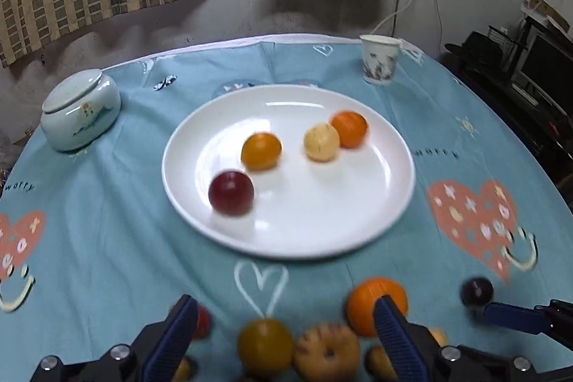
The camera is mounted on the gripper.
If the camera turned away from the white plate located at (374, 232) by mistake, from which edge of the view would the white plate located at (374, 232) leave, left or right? right
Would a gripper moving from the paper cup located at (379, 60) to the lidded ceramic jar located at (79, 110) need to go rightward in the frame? no
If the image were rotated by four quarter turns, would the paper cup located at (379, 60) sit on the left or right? right
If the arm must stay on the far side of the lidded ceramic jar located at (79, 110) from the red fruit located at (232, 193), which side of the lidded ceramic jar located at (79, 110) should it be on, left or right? left
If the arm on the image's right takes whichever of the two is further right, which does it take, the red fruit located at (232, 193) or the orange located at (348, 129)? the orange
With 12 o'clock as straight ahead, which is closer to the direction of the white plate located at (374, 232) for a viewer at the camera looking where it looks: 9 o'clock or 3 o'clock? 3 o'clock
